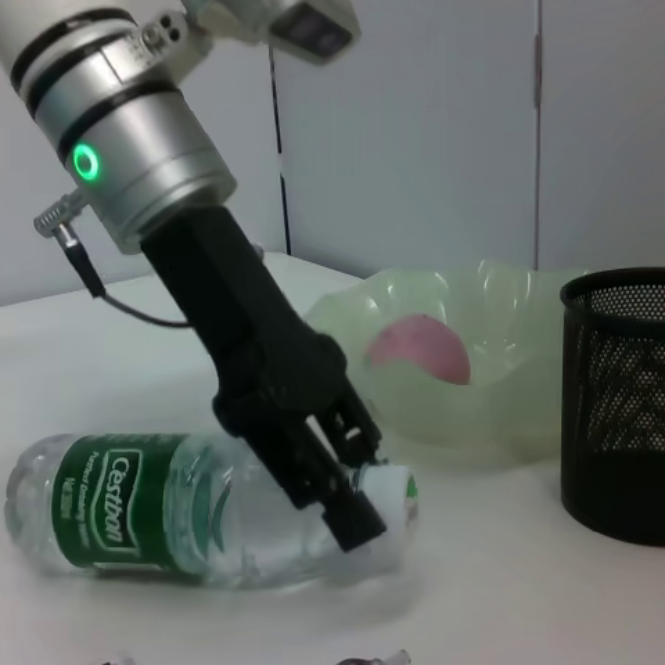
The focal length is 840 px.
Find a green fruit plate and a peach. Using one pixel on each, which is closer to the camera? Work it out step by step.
Green fruit plate: at (491, 348), depth ~ 58.7 cm
Peach: at (421, 348), depth ~ 50.7 cm
Comparison: 50.7 < 58.7
Closer to the camera: peach
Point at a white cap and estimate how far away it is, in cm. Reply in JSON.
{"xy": [396, 491], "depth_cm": 32.8}
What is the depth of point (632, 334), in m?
0.34
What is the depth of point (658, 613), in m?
0.33
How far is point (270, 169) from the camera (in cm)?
93.5
